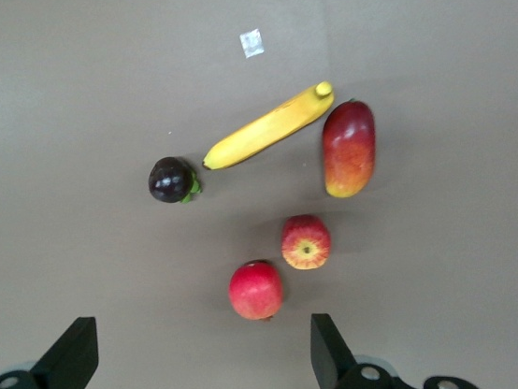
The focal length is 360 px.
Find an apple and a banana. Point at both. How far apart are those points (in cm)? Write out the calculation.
Apple: pixel (306, 241), depth ≈ 45.9 cm
Banana: pixel (268, 127), depth ≈ 45.2 cm
Offset in the image plane ≈ 15.1 cm
Depth offset = 45.9 - 45.2 = 0.7 cm
Distance = √(offset in the image plane² + depth offset²) = √(15.1² + 0.7²) = 15.1 cm
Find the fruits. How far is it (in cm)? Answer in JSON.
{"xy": [255, 291], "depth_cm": 48.7}
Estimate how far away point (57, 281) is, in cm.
61.5
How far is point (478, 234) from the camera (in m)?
0.483
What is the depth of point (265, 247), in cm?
53.8
